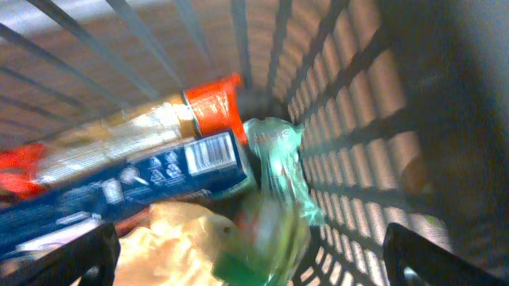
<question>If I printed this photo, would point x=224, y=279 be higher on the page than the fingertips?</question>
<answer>no</answer>
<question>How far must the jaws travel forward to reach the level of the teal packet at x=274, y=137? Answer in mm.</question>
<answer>180mm</answer>
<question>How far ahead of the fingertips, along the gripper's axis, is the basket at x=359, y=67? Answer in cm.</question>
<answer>6.6cm</answer>
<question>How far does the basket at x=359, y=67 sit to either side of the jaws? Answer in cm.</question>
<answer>5.6cm right</answer>
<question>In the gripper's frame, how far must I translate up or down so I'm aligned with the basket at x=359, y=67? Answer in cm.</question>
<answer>5.1cm up</answer>
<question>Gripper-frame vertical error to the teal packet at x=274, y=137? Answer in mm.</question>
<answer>38mm down</answer>
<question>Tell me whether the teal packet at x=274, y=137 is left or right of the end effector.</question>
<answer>right</answer>
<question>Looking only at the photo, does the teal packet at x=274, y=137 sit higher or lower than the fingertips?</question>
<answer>higher</answer>
